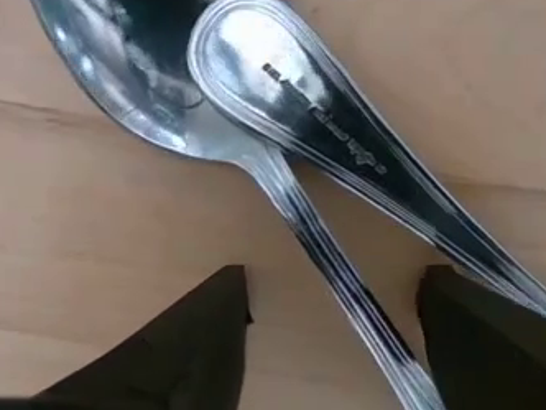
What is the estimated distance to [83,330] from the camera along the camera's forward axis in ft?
0.306

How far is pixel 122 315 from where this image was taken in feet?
0.305

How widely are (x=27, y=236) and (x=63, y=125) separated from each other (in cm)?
2.0

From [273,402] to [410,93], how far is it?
57 mm

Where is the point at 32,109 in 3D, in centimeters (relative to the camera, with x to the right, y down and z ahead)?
(-3.8, -1.5, 8.5)

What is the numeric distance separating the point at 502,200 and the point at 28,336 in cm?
8.5

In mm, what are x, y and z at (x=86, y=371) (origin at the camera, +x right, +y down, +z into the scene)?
(-23, 20, 65)

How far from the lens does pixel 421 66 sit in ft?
0.273

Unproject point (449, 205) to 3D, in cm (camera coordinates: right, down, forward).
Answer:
(2.9, 0.0, 8.8)

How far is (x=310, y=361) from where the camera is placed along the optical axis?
0.092 meters

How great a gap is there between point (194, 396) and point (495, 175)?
59 millimetres

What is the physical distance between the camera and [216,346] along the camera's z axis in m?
0.080

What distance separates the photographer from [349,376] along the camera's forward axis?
0.301 ft

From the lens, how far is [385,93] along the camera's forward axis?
0.272ft

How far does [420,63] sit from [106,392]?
64mm

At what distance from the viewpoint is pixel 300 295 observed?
3.53 inches

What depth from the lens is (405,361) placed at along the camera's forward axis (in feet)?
0.301

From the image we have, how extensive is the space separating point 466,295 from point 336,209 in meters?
0.026
